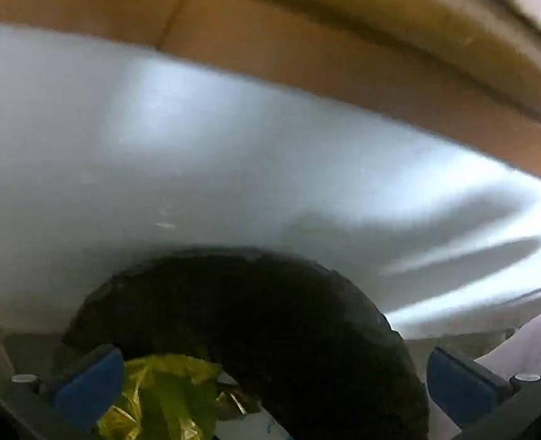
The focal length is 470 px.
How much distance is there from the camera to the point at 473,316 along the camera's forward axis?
2.555 feet

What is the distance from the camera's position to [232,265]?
1.111ft

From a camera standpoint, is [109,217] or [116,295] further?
[116,295]

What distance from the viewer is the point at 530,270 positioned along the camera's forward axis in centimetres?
55.4

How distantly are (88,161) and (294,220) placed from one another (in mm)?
144

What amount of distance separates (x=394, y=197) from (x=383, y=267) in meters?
0.161

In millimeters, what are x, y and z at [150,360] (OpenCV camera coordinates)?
(-100, 116, 371)

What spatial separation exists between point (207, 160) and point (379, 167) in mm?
91

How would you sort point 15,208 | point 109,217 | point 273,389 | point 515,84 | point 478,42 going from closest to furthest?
point 478,42
point 515,84
point 15,208
point 109,217
point 273,389

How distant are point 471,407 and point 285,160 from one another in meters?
0.151

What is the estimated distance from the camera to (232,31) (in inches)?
4.84

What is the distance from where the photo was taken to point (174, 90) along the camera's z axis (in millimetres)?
163

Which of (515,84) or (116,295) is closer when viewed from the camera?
(515,84)

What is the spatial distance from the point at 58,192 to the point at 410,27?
0.178 metres

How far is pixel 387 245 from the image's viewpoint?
373 mm

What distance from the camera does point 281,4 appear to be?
4.42 inches

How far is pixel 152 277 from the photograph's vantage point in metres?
0.309

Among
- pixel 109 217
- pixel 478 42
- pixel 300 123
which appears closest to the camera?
pixel 478 42

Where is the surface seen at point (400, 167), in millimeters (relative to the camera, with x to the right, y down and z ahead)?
(69, -28, 246)

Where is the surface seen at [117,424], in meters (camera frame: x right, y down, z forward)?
(-0.127, 0.167, 0.350)

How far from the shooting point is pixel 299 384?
15.22 inches

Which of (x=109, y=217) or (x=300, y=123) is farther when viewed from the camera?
(x=109, y=217)

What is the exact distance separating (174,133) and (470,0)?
126 mm
